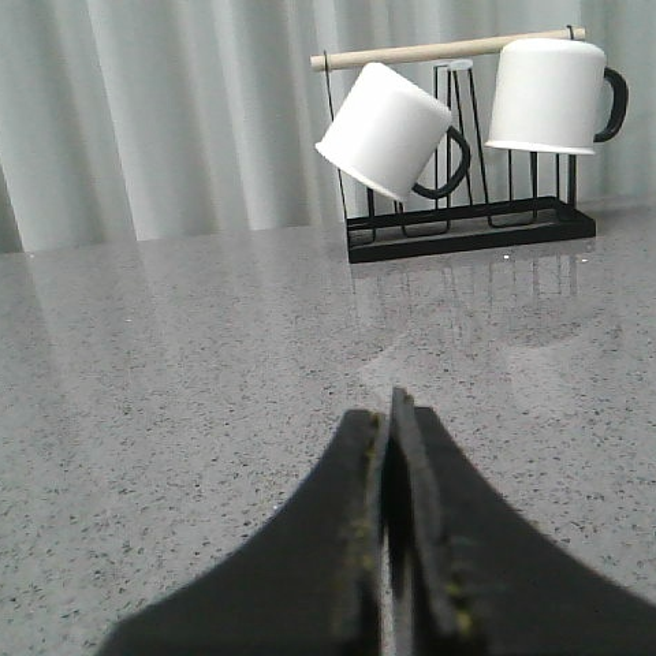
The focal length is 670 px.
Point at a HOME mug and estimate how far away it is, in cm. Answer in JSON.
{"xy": [387, 130], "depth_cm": 54.1}
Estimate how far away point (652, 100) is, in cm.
75.0
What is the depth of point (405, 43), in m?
0.733
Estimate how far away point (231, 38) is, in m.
0.707
